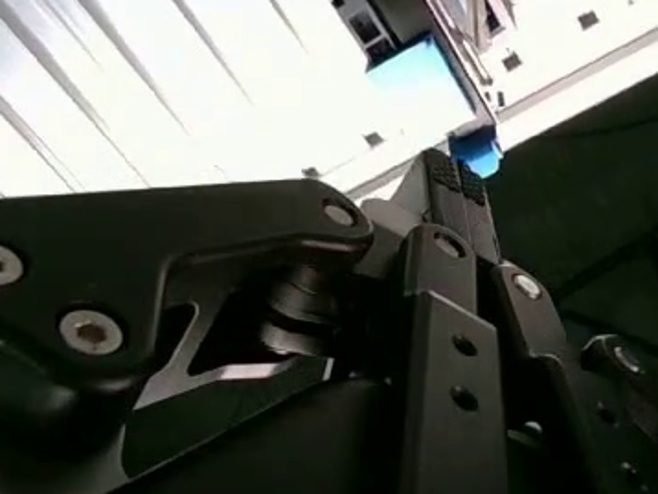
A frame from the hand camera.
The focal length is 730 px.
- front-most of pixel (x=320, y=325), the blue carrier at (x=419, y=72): Pixel (x=320, y=325)
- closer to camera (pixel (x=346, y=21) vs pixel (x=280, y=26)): Pixel (x=346, y=21)
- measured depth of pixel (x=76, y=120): 397 millimetres
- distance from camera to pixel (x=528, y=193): 1292 millimetres
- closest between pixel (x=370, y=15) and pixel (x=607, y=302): Pixel (x=370, y=15)
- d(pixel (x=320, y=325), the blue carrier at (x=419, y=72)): 102 millimetres
